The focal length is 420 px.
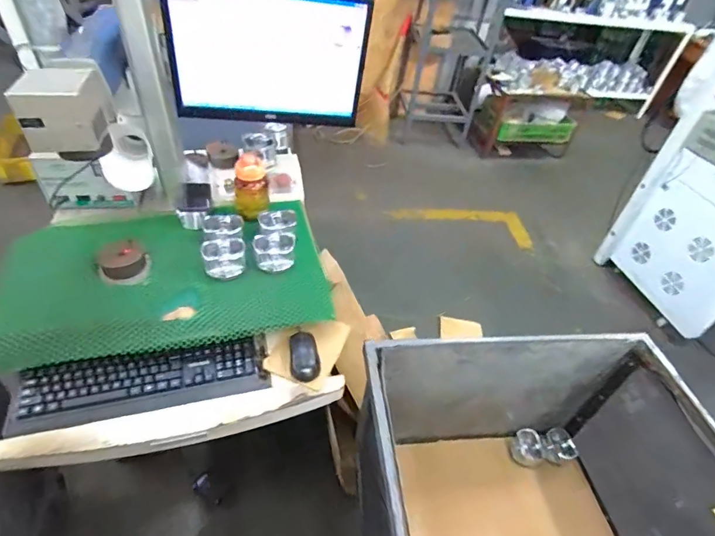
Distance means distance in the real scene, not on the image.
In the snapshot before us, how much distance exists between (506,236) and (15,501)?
2311 millimetres

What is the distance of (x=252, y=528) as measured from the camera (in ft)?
4.33

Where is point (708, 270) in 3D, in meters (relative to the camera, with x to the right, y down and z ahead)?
(1.603, 0.013, 1.907)

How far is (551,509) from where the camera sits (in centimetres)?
125.2

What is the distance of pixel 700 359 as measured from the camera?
190.6 cm

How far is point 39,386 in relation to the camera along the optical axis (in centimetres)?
80.4

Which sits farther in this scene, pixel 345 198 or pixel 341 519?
pixel 345 198

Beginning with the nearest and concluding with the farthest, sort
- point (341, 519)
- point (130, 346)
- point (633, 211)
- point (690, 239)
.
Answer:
point (130, 346)
point (341, 519)
point (690, 239)
point (633, 211)

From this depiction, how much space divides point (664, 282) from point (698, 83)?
94.4 cm

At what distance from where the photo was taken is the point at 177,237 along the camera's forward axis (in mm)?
1037

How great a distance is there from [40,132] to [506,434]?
1423 millimetres

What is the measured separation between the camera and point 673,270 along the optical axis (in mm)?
2058

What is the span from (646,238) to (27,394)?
2.58 m

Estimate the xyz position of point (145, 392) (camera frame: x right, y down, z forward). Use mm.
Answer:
(-416, 245, 819)

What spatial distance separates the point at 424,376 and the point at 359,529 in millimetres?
575

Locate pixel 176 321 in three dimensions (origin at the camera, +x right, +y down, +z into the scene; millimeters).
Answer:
(-373, 110, 859)

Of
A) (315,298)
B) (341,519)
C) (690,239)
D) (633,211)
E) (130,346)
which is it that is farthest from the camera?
(633,211)

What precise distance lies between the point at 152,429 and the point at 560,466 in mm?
1162

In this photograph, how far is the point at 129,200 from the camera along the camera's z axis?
1138mm

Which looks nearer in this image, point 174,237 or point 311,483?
point 174,237

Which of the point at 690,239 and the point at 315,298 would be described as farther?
the point at 690,239

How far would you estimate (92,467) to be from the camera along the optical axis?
126.7cm

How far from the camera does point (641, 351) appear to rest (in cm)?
109.3
